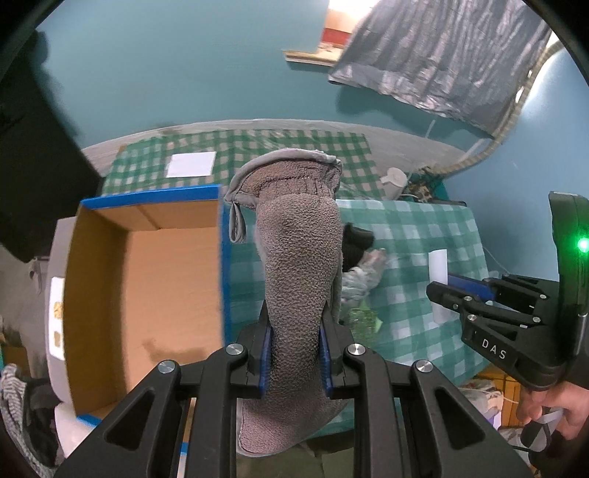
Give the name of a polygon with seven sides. heptagon
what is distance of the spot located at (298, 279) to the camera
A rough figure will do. about 10 centimetres
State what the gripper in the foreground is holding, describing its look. a grey fuzzy cloth item
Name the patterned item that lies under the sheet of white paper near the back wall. a green checked cloth
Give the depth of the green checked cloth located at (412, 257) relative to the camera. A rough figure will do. about 37 centimetres
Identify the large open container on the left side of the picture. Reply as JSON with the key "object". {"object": "cardboard box"}
